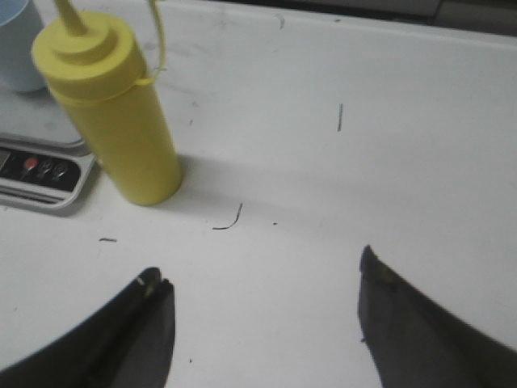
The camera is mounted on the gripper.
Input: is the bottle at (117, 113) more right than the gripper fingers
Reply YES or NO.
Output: NO
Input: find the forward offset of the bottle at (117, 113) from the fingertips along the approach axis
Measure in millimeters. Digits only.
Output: 158
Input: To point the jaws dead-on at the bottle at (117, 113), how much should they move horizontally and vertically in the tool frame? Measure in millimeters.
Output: left: 93, up: 23
